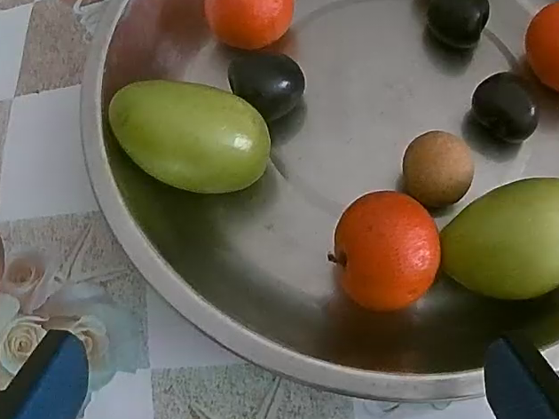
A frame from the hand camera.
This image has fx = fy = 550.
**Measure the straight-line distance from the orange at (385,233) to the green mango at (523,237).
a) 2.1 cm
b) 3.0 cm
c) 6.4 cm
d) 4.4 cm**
d

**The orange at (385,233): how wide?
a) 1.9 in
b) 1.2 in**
b

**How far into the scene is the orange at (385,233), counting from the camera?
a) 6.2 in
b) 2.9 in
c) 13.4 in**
a

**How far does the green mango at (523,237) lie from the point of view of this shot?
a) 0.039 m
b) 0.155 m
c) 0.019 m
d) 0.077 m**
b

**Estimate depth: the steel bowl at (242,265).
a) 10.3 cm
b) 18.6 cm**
b

